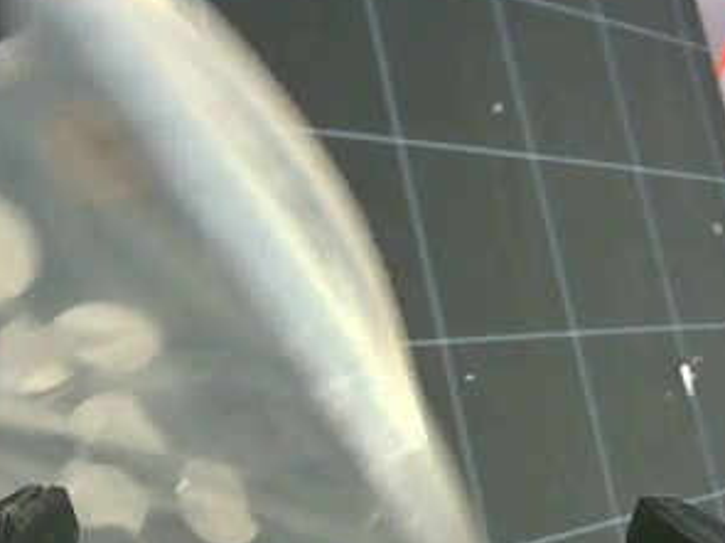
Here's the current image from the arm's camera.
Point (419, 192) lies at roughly 51.1 centimetres from the camera.
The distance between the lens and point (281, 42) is 48.6 centimetres.
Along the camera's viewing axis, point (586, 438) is 53.1 centimetres out.
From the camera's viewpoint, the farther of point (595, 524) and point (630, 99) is point (630, 99).
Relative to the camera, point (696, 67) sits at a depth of 73.8 centimetres.
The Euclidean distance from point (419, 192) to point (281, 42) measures 10.1 centimetres.
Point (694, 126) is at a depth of 70.9 centimetres.
